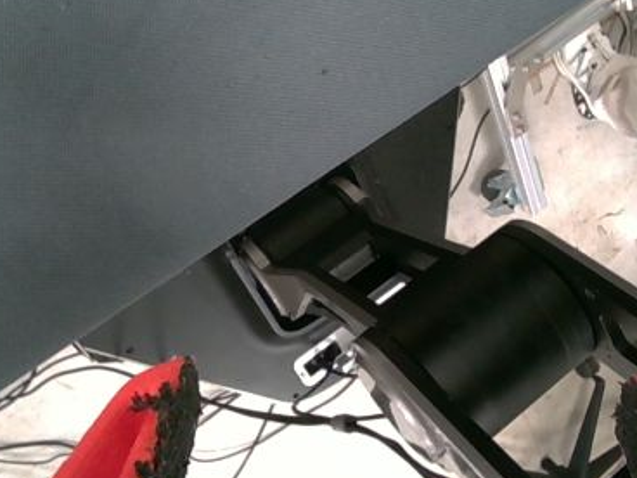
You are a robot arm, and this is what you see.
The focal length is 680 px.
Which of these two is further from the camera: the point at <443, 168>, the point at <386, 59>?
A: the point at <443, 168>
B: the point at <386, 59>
A: the point at <443, 168>
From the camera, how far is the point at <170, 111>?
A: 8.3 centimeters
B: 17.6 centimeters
B: 17.6 centimeters
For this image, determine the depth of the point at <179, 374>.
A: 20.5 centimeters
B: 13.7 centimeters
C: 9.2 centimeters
C: 9.2 centimeters
